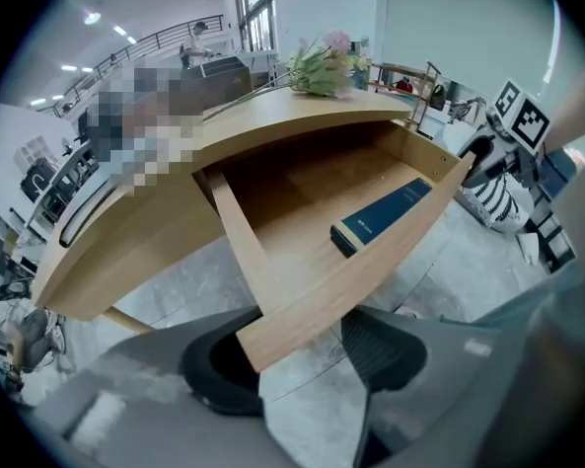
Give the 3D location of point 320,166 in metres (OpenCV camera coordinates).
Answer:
(0.036, -0.090, 0.184)

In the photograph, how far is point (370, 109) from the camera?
0.467 ft

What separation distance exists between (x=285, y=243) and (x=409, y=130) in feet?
1.000

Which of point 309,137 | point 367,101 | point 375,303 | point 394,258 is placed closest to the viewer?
point 394,258

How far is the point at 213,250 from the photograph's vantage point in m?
0.556

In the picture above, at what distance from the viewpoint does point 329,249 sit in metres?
0.129

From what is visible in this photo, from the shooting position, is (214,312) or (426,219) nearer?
(426,219)

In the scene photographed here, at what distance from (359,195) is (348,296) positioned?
0.400ft

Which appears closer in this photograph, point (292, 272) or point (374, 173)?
point (292, 272)

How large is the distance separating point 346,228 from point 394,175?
142 millimetres

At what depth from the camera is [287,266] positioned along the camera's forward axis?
0.124m

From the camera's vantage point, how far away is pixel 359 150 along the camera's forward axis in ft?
0.841

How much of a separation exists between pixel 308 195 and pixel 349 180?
0.061m

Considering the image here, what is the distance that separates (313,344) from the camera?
1.181ft

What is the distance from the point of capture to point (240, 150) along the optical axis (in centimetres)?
11.1

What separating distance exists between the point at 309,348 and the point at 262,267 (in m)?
0.413

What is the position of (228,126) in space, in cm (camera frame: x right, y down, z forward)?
(-6.2, -10.1, 11.7)

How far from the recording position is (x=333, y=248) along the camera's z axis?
129 mm

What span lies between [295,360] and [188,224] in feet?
1.384

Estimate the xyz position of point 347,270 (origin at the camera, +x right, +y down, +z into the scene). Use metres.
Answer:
(0.030, 0.020, 0.076)

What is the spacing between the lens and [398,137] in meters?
0.220

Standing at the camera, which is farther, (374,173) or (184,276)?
(184,276)

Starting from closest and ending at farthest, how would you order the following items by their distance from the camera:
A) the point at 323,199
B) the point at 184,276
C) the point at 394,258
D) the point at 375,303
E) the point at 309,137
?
the point at 394,258 < the point at 323,199 < the point at 309,137 < the point at 375,303 < the point at 184,276
